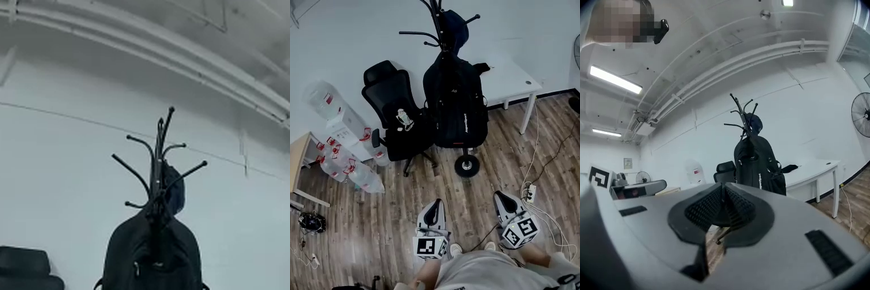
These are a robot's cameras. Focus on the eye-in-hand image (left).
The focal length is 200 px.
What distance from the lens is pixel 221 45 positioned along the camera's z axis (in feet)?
8.137

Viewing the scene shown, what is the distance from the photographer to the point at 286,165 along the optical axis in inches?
94.73

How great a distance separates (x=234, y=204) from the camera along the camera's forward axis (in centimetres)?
179.1

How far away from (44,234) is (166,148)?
0.950 metres

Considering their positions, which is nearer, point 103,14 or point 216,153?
point 103,14

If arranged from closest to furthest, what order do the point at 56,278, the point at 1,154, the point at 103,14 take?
the point at 56,278 < the point at 1,154 < the point at 103,14

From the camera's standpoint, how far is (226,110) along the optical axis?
7.921 ft

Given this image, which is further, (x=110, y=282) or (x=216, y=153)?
(x=216, y=153)

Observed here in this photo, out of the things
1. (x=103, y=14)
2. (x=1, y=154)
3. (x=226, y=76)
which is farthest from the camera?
(x=226, y=76)

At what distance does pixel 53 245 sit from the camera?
1.183 metres

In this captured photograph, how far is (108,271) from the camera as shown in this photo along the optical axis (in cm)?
52.3

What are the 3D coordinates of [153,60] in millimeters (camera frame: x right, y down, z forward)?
(53, -731, 1810)

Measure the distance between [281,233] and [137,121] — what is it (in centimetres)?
194.6

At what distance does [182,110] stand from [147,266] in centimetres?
180.8

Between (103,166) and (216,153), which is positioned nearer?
(103,166)

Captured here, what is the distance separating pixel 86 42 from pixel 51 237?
6.030ft

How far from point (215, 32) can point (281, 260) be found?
2781 mm

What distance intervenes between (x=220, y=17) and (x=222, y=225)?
7.644ft

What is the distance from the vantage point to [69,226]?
127.6cm

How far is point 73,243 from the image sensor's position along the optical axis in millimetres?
1227

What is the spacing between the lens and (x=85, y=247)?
123.5 cm

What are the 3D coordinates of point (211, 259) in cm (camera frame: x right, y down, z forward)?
(52.7, 93.0, 144.0)

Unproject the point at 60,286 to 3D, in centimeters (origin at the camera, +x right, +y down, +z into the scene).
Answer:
(-52.7, 76.9, 99.4)
